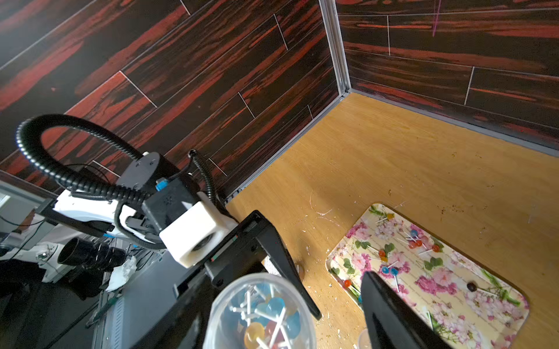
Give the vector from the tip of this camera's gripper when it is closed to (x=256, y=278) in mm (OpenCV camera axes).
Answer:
(-15, 3, 11)

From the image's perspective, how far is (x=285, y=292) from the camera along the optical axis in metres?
0.100

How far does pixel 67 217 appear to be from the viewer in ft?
1.096

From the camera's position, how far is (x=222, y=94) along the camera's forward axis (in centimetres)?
65.5

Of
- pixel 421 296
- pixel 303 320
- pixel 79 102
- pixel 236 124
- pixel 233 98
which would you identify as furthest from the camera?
pixel 236 124

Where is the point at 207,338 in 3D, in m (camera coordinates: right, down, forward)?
(-0.033, 0.068, 0.086)

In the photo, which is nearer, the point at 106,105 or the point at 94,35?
the point at 94,35

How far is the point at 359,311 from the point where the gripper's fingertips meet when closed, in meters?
0.426

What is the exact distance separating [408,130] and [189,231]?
68.6 cm

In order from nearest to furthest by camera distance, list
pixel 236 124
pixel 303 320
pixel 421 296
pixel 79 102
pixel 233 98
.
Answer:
pixel 303 320 → pixel 421 296 → pixel 79 102 → pixel 233 98 → pixel 236 124

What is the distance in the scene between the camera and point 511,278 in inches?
13.83

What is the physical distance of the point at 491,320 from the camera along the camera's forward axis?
331mm

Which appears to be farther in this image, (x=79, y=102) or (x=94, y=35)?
(x=79, y=102)

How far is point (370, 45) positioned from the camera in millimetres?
648

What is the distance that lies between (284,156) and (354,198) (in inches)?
12.88

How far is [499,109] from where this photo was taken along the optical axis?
470 millimetres

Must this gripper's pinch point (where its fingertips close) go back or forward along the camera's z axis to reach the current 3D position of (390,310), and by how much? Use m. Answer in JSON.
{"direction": "back", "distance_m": 0.030}

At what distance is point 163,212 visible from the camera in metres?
0.122

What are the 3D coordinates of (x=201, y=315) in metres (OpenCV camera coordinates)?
(-0.031, 0.051, 0.075)

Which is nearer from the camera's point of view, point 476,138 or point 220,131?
point 476,138

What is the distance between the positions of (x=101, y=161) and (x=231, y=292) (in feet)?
2.272

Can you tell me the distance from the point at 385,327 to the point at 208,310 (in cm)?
6.8

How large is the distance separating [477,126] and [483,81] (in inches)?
4.92

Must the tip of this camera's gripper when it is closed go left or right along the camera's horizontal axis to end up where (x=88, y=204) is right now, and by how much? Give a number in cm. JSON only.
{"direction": "left", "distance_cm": 32.6}

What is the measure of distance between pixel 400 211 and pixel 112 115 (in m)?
0.801

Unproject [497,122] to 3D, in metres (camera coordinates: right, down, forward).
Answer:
(0.540, -0.120, 0.492)

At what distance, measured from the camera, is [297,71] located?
75.7 cm
